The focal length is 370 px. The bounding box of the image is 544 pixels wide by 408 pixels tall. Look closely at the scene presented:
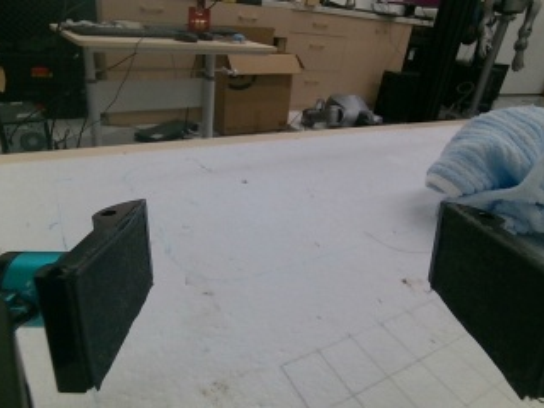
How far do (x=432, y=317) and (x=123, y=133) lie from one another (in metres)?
2.35

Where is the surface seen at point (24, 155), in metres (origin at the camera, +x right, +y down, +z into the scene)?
(-0.222, -0.043, 0.319)

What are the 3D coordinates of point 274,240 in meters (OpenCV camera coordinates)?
(0.001, 0.024, 0.243)

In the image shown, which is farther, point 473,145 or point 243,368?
point 473,145

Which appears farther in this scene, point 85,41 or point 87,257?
point 85,41

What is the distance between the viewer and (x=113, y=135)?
2.22 metres

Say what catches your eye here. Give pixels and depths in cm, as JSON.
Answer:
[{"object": "towel", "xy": [527, 170], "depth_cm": 27.9}]

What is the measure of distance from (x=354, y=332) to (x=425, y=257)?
0.307ft

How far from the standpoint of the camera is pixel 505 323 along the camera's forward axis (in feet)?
0.25

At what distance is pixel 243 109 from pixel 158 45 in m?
1.01

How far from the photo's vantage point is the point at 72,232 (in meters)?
0.23

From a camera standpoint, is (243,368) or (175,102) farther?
(175,102)

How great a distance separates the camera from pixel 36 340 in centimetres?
15.1

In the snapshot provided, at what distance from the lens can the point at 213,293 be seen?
0.631 ft

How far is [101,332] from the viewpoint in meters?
0.07

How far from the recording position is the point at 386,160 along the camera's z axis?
41.1 cm

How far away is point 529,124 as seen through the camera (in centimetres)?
30.1

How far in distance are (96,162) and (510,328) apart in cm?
32.7
